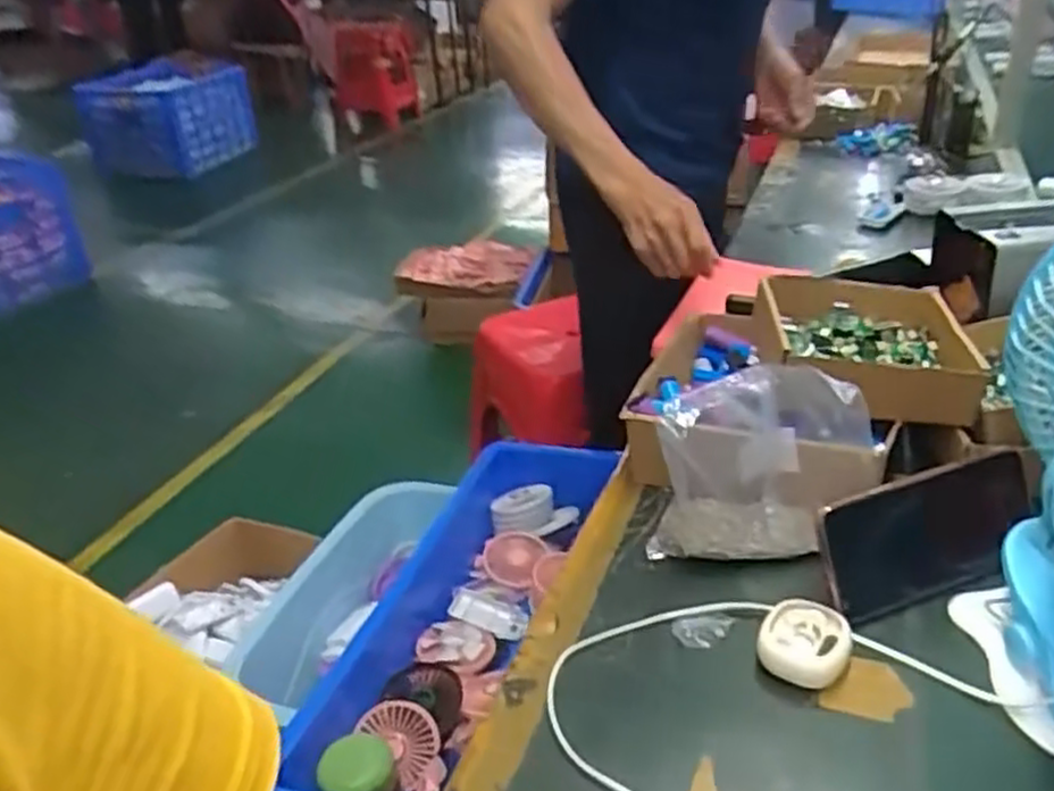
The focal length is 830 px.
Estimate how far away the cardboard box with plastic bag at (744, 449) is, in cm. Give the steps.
Endpoints: (628, 442), (893, 442)
True size ≈ 20.1 cm
Size in pixels = 893 − 628 = 265 px
Distance = focal length × true size / size in pixels = 830 × 20.1 / 265 = 63.0 cm
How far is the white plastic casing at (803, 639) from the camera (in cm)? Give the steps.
Endpoints: (755, 644), (852, 644)
True size ≈ 6.2 cm
Size in pixels = 852 − 755 = 97 px
Distance = focal length × true size / size in pixels = 830 × 6.2 / 97 = 53.1 cm
